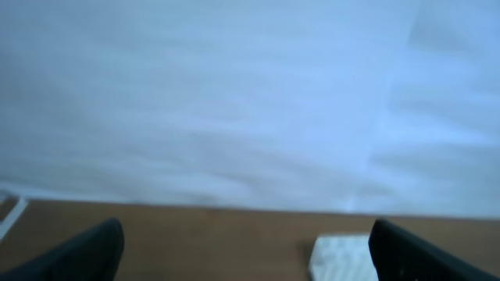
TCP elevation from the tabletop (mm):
395
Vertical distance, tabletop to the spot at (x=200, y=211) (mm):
0
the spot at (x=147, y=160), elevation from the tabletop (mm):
136
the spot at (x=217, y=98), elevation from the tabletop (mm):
296
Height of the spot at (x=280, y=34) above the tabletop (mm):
418
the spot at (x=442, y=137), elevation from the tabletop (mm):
228
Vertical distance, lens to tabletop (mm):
474
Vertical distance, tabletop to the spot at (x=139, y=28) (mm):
417
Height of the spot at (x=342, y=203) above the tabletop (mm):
31
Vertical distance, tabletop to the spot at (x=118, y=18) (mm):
431
